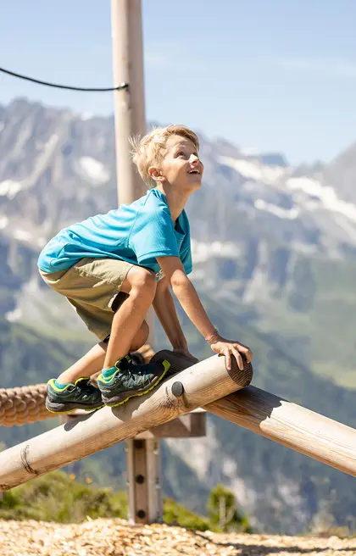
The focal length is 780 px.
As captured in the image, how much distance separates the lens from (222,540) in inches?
206

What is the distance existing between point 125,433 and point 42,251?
897 millimetres

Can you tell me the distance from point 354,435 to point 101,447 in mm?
1121

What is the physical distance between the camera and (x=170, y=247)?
321 cm

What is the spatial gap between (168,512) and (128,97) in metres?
4.15

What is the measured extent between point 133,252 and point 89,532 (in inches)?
92.6

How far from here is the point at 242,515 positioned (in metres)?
8.76

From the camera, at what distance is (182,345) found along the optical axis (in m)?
3.63

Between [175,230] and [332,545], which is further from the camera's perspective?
[332,545]

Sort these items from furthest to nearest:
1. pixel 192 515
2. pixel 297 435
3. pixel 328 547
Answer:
pixel 192 515 > pixel 328 547 > pixel 297 435

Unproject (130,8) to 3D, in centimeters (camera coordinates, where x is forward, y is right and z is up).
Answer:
(520, -31, 180)

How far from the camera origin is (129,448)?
5355 millimetres

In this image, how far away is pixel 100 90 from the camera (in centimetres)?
547

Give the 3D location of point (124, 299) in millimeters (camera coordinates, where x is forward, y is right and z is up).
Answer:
(3426, -237, -95)

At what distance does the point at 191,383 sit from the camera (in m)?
3.14

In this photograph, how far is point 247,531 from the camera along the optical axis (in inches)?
306

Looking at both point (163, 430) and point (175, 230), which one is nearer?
point (175, 230)

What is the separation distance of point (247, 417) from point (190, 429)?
1.94 metres

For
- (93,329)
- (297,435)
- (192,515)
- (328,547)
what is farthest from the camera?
(192,515)

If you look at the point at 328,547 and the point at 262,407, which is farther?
the point at 328,547

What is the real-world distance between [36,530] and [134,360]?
6.62 ft

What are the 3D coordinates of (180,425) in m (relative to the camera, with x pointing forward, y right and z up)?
(5.11, 0.02, -0.97)

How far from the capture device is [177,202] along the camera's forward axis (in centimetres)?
343
